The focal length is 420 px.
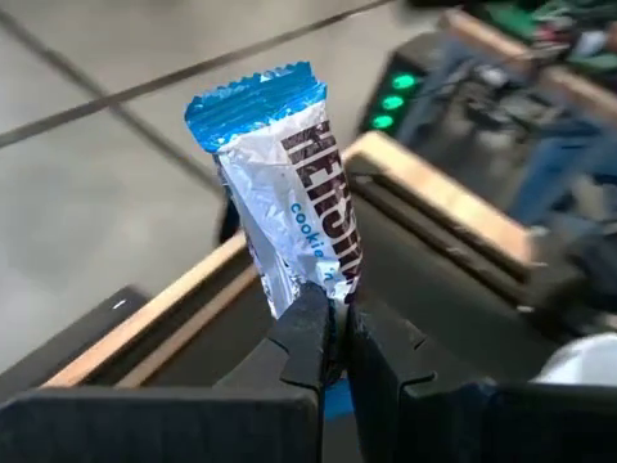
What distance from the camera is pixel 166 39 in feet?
8.03

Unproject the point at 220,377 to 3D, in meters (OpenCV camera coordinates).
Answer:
(-0.088, 0.145, 0.410)

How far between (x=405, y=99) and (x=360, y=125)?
31.4cm

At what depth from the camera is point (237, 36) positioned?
270.2cm

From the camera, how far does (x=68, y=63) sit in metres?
2.04

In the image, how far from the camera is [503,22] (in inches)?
56.81

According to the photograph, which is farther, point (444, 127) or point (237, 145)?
point (444, 127)

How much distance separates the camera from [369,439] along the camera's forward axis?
7.7 cm

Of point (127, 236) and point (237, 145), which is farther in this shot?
point (127, 236)

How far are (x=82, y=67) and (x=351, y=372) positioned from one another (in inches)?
95.73

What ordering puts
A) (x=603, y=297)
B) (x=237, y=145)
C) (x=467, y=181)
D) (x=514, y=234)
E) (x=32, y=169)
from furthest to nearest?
(x=467, y=181) > (x=32, y=169) > (x=514, y=234) > (x=603, y=297) > (x=237, y=145)

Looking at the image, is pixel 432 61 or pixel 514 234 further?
pixel 432 61

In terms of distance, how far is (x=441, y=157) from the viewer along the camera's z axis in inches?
88.80

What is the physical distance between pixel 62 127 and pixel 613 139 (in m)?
2.07

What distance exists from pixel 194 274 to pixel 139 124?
65.72 inches

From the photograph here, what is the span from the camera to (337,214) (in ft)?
0.31

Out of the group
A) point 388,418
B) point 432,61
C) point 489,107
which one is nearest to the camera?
point 388,418

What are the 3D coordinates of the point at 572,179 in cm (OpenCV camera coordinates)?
(97.4, -19.2, 155.2)

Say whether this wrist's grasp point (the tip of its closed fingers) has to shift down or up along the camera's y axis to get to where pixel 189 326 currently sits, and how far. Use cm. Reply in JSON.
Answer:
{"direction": "down", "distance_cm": 7.9}

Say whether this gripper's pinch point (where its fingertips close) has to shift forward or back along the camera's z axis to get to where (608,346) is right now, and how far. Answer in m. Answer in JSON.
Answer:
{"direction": "forward", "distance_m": 0.310}

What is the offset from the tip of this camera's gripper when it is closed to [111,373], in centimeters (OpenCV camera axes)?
(-18.9, 11.1, 26.5)

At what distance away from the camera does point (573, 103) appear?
1.32 meters

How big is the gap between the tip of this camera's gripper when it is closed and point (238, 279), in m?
0.39

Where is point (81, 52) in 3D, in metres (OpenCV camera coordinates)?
(-1.186, -0.937, 2.128)

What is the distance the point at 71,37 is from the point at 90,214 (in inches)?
50.11

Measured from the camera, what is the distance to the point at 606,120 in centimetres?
129.3

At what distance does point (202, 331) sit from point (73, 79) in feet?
6.67
